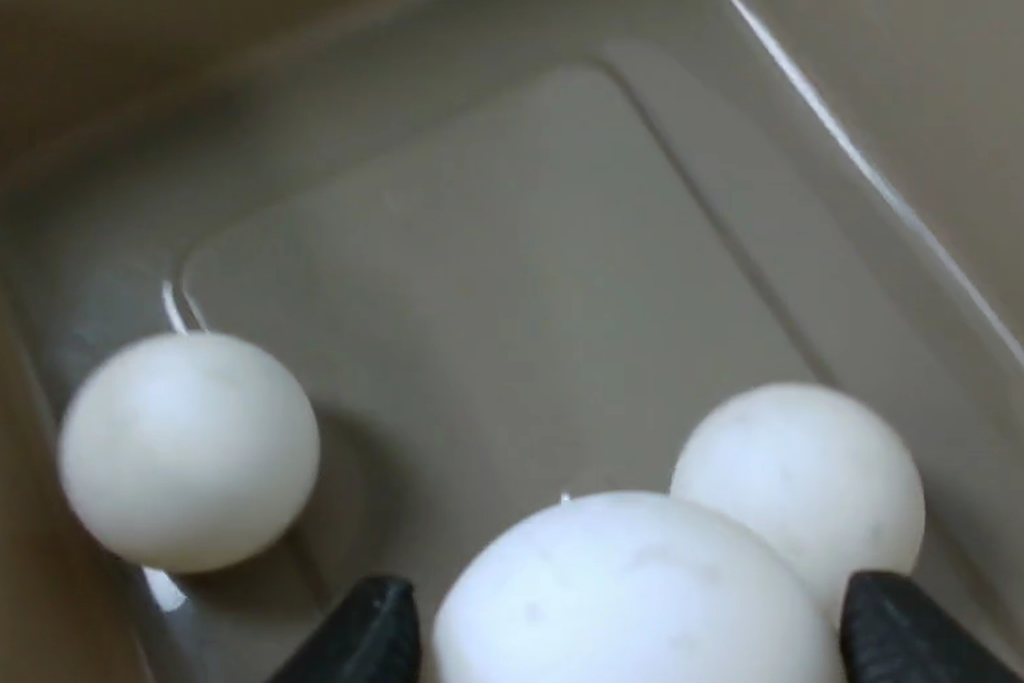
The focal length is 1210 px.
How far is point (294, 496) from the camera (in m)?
0.199
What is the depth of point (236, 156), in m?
0.245
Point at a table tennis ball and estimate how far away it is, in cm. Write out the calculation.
Position in the image: (191, 427)
Opposite edges: (59, 452), (319, 452)
Size in pixels = 319 − 59 = 260 px
True size ≈ 3.9 cm
Distance = focal length × true size ÷ size in pixels = 1210 × 3.9 ÷ 260 = 18.1 cm
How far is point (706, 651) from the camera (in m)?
0.097
